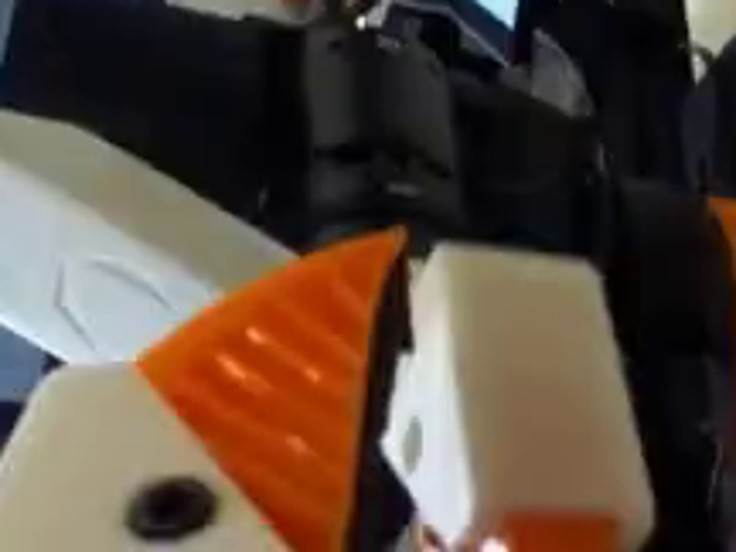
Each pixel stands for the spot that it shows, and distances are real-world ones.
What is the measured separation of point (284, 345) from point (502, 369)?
0.233 feet

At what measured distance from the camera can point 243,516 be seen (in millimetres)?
118

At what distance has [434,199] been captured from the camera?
31.8 centimetres

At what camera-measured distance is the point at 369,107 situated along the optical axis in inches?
12.94

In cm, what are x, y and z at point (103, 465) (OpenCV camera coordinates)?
(-2.5, 1.8, 12.6)

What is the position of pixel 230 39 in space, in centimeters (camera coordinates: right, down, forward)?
(-3.7, -6.4, 33.7)

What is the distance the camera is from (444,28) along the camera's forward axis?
0.975 meters

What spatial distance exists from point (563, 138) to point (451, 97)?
0.046 metres

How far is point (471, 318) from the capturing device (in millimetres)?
212

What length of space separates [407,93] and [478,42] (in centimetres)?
56.4

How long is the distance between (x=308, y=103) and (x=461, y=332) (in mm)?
133

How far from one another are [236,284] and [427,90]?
0.307 ft

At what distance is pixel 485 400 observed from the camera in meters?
0.202

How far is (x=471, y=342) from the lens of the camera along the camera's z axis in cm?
20.9

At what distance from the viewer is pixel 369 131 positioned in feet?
1.062

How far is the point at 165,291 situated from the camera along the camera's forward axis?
0.943ft

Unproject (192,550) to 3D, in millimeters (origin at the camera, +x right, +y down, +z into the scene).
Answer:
(-15, 24, 114)
